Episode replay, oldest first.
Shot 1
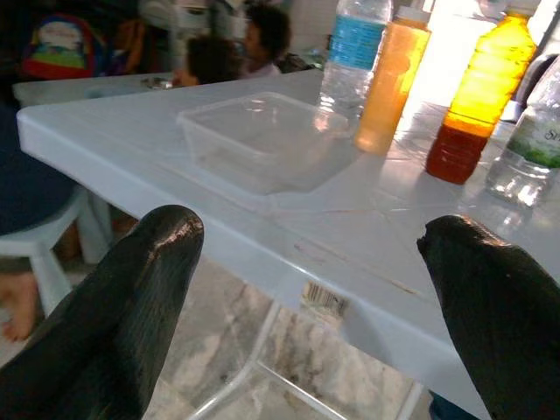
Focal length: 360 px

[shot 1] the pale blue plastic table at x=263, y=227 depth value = 26.5 centimetres
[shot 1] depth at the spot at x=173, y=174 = 31.4 centimetres
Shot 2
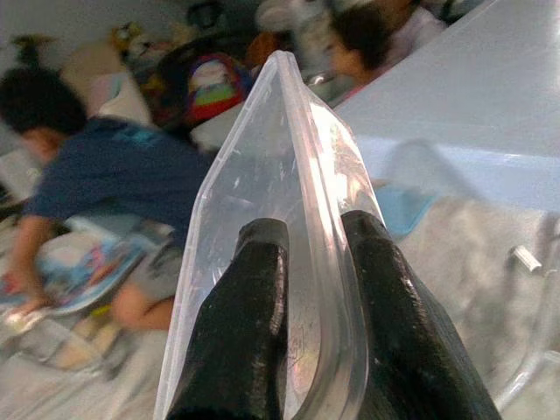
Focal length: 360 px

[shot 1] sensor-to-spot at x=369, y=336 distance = 21.5 centimetres
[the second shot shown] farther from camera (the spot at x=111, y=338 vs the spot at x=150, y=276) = the spot at x=111, y=338
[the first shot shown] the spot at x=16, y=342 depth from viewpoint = 91.7 centimetres
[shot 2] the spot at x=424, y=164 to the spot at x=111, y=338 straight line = 118.0 centimetres
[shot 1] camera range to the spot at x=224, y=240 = 25.6 centimetres
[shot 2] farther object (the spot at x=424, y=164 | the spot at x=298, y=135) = the spot at x=424, y=164
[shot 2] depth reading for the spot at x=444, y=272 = 104.2 centimetres
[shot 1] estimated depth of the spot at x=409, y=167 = 42.9 centimetres
